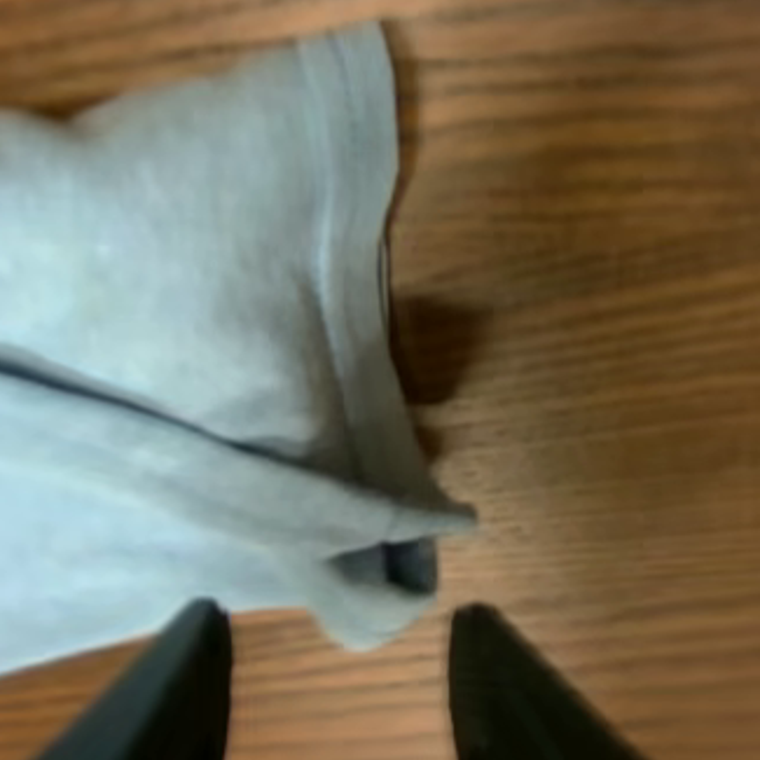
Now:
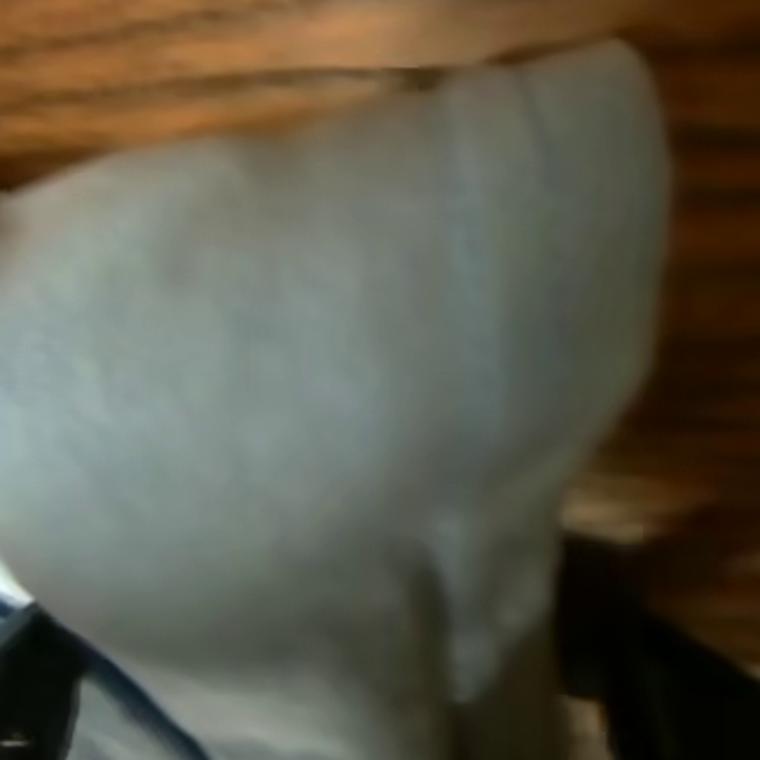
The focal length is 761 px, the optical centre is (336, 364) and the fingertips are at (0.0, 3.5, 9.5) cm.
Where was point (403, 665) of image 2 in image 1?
[304, 336]
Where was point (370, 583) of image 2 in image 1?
[284, 287]
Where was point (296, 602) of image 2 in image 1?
[250, 291]
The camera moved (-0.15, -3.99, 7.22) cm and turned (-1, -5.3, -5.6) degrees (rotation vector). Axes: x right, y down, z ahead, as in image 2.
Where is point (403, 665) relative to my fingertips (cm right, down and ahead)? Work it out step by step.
In image 1: (304, 336)
Lens distortion: small
Corrected for the turn = (304, 336) rotated by (1, 5.3, 5.6) degrees = (378, 323)
Disparity in y = 323 - 665 = -342 px
Pixels from centre = 323 - 364 = -41 px
Depth = (focal length · move down - pixels from centre · move ahead) / disparity = (761 · (-3.99) - (-41) · 7.22) / (-342) = (-3036.39 - (-296.02)) / (-342) = -2740.37 / (-342) = 8.0 cm
Right of the camera = (x - centre x) · depth / focal length = (403 - 336) · 8.0 / 761 = 0.7 cm
Down from the camera = (y - centre y) · depth / focal length = (665 - 364) · 8.0 / 761 = 3.2 cm
From the fingertips = (right, down, depth) - fingertips = (0.7, 3.2, 8.0) - (0.0, 3.5, 9.5) = (0.7, -0.3, -1.5) cm
Would the fingertips close on that exact spot? yes
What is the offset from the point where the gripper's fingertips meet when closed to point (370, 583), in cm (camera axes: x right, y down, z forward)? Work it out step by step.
In image 1: (284, 287)
Lens distortion: small
Corrected for the turn = (284, 287) rotated by (1, 5.3, 5.6) degrees = (363, 272)
Disparity in y = 272 - 583 = -311 px
Pixels from centre = 272 - 364 = -92 px
Depth = (focal length · move down - pixels from centre · move ahead) / disparity = (761 · (-3.99) - (-92) · 7.22) / (-311) = (-3036.39 - (-664.24)) / (-311) = -2372.15 / (-311) = 7.6 cm
Right of the camera = (x - centre x) · depth / focal length = (370 - 336) · 7.6 / 761 = 0.3 cm
Down from the camera = (y - centre y) · depth / focal length = (583 - 364) · 7.6 / 761 = 2.2 cm
From the fingertips = (right, down, depth) - fingertips = (0.3, 2.2, 7.6) - (0.0, 3.5, 9.5) = (0.3, -1.3, -1.9) cm
Would the fingertips close on that exact spot? no
